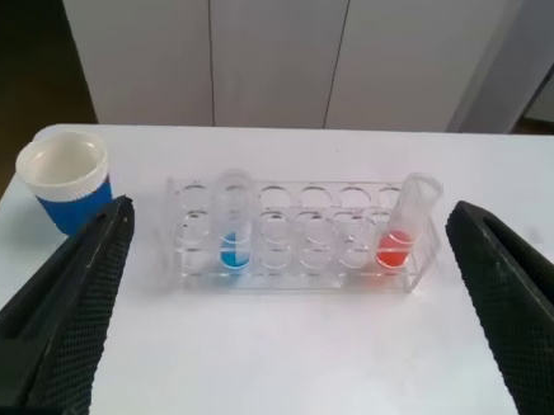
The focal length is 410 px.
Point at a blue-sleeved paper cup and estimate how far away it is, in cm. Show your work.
Pixel: (62, 169)
Opposite edges: (38, 199), (105, 149)
Span in pixels = √((105 - 38)² + (199 - 149)²) = 84 px
Actual span ≈ 7.3 cm
Depth = focal length · actual span / span in pixels = 410 · 7.3 / 84 = 35.6 cm
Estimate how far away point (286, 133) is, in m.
0.541
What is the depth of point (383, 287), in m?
0.400
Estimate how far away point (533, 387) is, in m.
0.082
